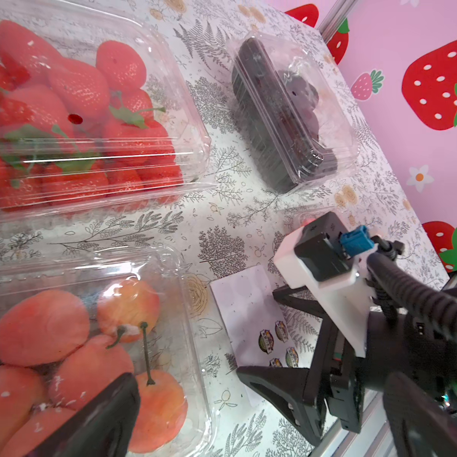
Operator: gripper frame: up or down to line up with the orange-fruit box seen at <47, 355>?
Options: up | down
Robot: down
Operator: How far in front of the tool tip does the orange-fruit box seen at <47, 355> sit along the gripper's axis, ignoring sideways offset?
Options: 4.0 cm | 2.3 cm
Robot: 4.0 cm
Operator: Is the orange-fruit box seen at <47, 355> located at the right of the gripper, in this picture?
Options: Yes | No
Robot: No
